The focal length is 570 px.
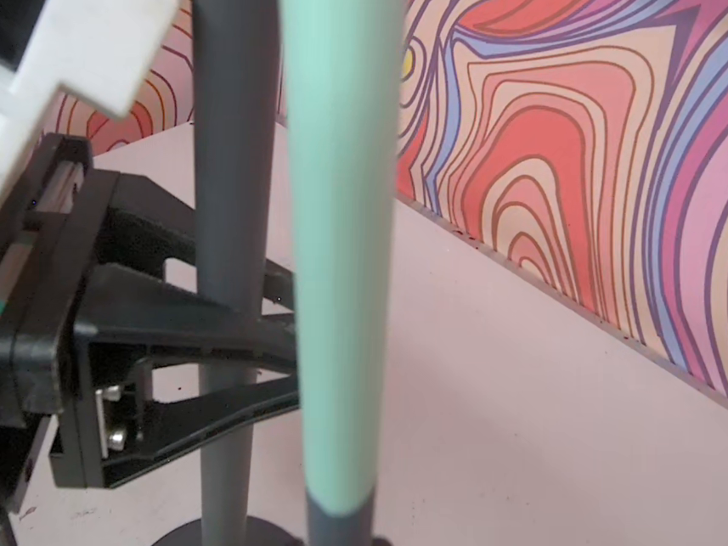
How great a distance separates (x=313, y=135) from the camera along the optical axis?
4.6cm

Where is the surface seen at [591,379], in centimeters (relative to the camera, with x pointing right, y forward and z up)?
(20.6, 53.9, -8.9)

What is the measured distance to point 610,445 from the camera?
49.3 cm

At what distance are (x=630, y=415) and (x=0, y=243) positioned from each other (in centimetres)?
51.1

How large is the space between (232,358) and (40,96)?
0.264 ft

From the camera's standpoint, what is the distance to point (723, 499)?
476 mm

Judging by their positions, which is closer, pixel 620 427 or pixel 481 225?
pixel 620 427

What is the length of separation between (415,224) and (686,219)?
0.267 meters

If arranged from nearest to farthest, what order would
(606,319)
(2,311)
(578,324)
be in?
(2,311)
(578,324)
(606,319)

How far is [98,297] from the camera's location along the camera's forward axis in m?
0.140

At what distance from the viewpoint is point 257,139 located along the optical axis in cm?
13.1

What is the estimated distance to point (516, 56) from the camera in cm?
57.8

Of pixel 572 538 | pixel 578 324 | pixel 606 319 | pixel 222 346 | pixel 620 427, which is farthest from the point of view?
pixel 606 319

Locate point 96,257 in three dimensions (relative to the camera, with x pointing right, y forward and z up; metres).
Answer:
(-0.075, 0.154, 0.004)

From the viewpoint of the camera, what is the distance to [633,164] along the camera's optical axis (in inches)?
21.74

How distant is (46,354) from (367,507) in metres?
0.091

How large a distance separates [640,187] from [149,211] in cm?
50.8

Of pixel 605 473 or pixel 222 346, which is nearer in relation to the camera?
pixel 222 346

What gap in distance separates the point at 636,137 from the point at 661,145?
2.2 centimetres

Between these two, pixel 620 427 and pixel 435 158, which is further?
pixel 435 158

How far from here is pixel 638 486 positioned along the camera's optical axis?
470mm

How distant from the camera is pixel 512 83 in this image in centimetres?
59.2

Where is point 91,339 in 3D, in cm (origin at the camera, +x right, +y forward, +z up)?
(-6.6, 13.5, -1.5)
